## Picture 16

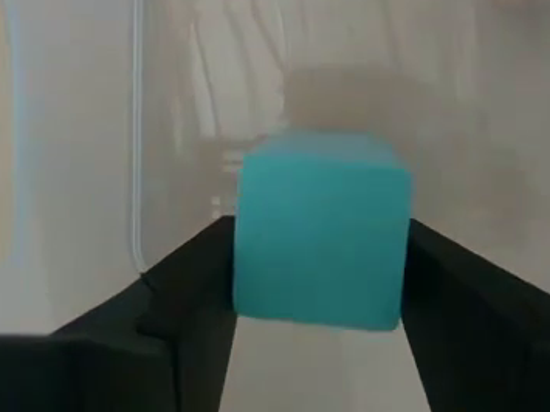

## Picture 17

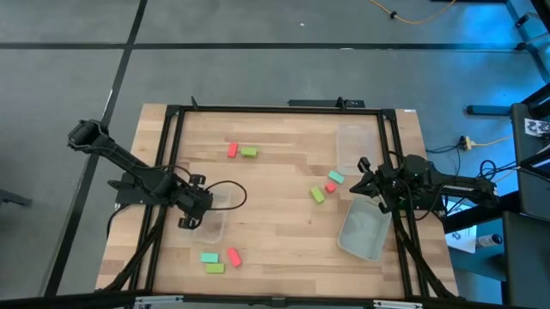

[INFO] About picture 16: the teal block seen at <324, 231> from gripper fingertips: 2.4 cm
